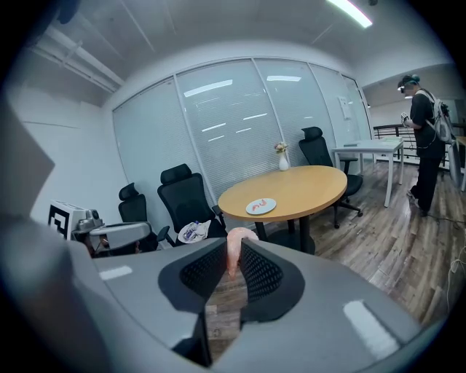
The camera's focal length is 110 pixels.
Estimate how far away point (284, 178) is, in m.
0.883
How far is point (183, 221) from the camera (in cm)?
108.8
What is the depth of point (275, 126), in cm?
124.8
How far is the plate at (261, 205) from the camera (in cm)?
52.6
